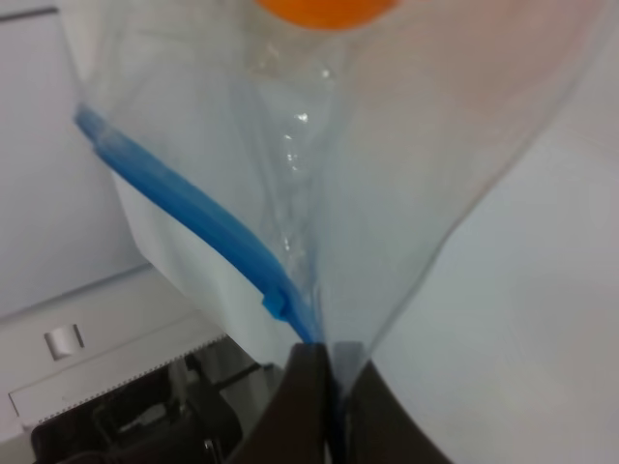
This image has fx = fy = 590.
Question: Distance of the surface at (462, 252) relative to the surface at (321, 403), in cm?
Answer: 18

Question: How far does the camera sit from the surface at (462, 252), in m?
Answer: 0.26

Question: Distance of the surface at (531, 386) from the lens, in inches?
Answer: 10

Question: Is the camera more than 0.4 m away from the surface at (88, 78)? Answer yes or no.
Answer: yes

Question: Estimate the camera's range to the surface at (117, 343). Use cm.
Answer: 140

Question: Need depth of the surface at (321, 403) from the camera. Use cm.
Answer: 9

